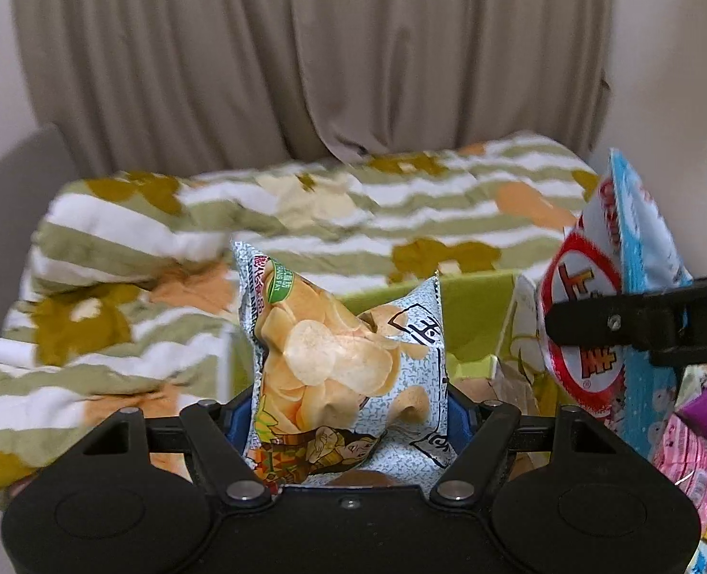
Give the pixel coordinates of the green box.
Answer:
column 474, row 310
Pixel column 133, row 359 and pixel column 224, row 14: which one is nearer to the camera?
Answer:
Pixel column 133, row 359 is the nearer one.
